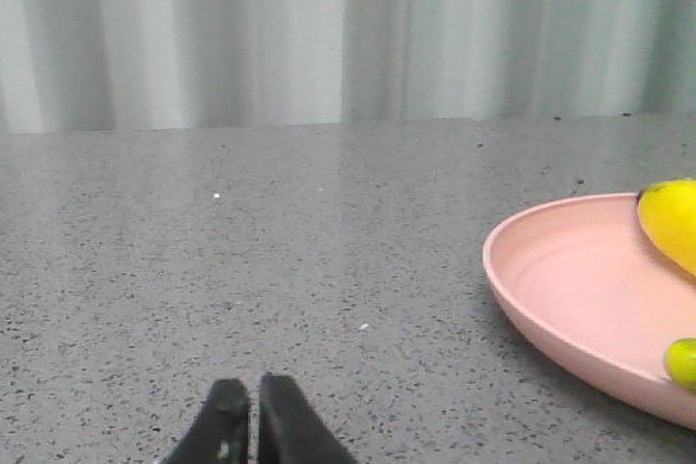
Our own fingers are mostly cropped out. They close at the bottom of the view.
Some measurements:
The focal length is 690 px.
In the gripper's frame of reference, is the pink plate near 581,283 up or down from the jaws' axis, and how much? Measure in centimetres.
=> Down: 5.5 centimetres.
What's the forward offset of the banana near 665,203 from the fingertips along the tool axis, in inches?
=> 8.7 inches.
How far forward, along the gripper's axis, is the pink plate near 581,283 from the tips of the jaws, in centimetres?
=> 21.1 centimetres.
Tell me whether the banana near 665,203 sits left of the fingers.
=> No.
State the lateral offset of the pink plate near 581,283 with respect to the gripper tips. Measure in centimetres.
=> Right: 16.4 centimetres.
